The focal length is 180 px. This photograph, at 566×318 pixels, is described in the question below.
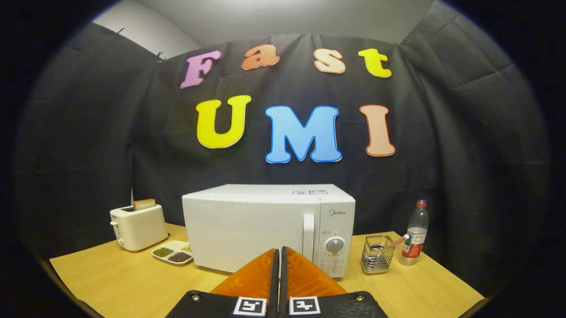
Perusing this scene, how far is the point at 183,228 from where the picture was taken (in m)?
0.720

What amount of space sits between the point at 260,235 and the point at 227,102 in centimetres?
79.2

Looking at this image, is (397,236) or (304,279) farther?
(397,236)

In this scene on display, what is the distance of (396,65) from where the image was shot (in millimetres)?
825

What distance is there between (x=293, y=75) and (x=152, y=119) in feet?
2.849

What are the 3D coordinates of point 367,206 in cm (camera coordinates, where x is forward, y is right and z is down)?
(70.6, 36.3, 22.4)

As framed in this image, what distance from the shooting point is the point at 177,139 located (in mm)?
867

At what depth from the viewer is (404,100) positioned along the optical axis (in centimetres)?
77.5

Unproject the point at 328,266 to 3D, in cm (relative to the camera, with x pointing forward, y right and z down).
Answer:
(30.7, 9.5, 25.1)

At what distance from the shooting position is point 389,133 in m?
0.768

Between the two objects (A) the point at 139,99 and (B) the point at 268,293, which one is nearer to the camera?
(B) the point at 268,293

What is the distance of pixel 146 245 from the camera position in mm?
437

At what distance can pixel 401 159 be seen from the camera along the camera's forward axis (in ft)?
2.392

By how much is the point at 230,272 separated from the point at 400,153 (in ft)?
2.807

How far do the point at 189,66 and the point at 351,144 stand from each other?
45.56 inches

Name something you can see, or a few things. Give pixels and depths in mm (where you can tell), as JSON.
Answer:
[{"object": "grey dial", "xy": [334, 244], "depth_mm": 304}, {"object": "yellow-tan wooden table", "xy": [132, 287]}, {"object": "white microwave", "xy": [255, 222], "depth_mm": 338}]

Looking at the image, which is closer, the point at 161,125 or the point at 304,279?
the point at 304,279

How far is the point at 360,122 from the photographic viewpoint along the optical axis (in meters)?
0.795
